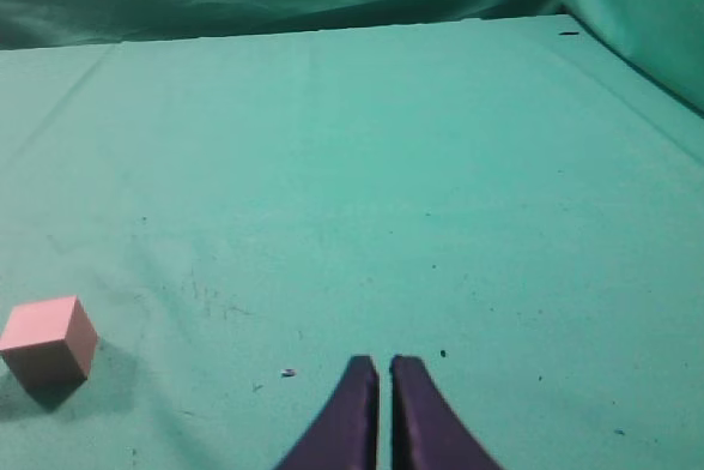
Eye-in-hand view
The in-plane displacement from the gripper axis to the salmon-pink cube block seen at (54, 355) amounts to 13.8cm left and 8.1cm down.
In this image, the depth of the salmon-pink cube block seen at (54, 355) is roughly 25.5cm.
